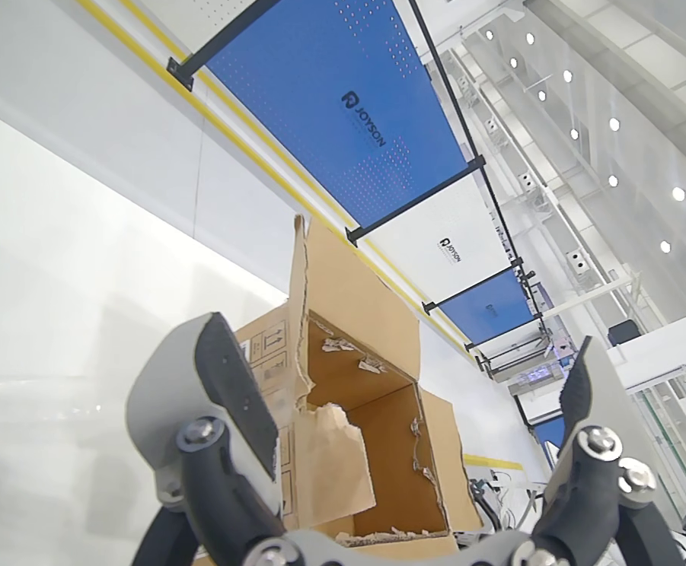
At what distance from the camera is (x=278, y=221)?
2.18m

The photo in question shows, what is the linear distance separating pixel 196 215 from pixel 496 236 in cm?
253.4

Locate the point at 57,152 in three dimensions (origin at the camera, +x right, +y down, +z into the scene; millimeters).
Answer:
(-838, -381, 1223)

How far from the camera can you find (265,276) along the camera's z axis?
180.4 cm

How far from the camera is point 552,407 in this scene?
6.10m

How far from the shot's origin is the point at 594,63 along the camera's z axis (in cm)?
795.6

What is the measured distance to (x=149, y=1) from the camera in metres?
1.81

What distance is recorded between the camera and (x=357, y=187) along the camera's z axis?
2672 millimetres

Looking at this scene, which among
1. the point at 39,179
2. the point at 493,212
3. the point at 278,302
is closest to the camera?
the point at 39,179

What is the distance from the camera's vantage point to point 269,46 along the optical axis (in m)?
1.97

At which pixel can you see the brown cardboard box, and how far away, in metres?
[369, 319], 0.520 metres

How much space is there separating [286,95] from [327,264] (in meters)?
1.99

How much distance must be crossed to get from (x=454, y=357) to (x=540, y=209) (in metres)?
5.28

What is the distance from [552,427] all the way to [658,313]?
3274 millimetres

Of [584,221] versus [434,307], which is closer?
[434,307]

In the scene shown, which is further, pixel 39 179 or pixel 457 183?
pixel 457 183

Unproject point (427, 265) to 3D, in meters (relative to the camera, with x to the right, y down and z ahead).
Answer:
(0.809, -0.175, 3.453)

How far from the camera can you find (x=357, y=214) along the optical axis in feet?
9.43
